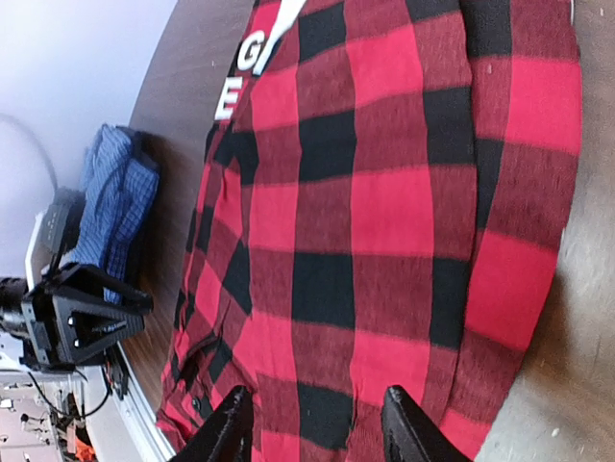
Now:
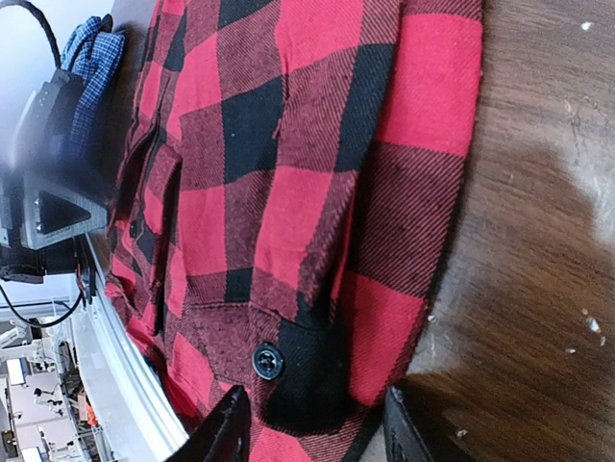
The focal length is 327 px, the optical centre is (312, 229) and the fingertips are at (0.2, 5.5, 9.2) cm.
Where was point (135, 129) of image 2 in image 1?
[190, 312]
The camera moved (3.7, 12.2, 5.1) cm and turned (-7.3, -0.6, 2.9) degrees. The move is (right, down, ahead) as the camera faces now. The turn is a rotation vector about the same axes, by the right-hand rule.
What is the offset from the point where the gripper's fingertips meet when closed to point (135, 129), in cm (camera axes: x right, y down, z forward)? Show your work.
In image 1: (190, 312)
Lens distortion: too large to triangulate
Depth by eye ~ 21.6 cm
Right of the camera ~ -13.5 cm
Down from the camera ~ -7.6 cm
Offset = (right, down, depth) - fingertips = (-13.5, -7.6, 21.6) - (0.2, 5.5, 9.2) = (-13.7, -13.1, 12.4) cm
Would the fingertips close on that exact spot? no
